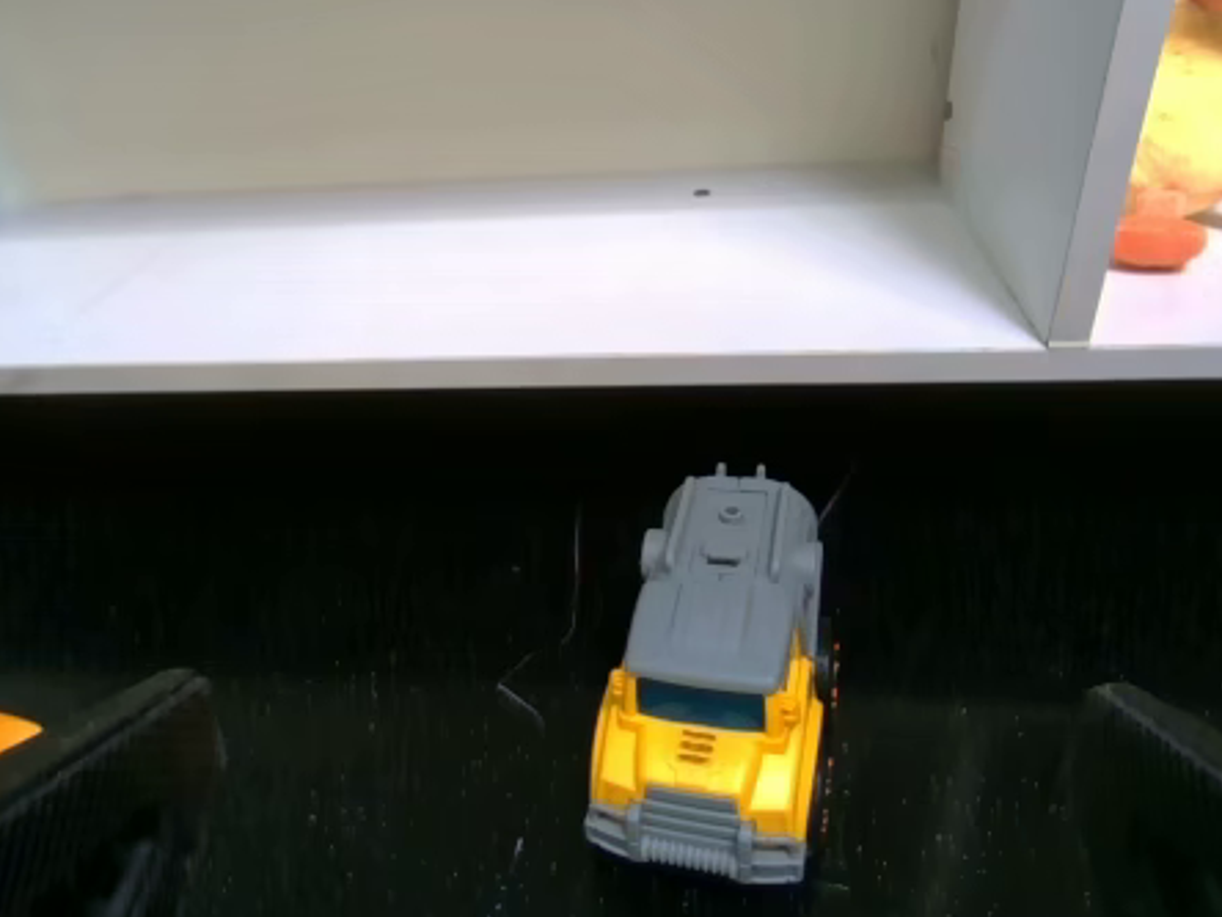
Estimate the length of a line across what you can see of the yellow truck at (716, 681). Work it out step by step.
Actual size ~ 10.8 cm
Edge pixels: (695, 869), (739, 477)
Size in pixels = sqrt((739 - 695)**2 + (869 - 477)**2) = 394 px
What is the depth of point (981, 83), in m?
0.348
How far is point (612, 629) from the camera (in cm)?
32.4
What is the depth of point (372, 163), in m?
0.471
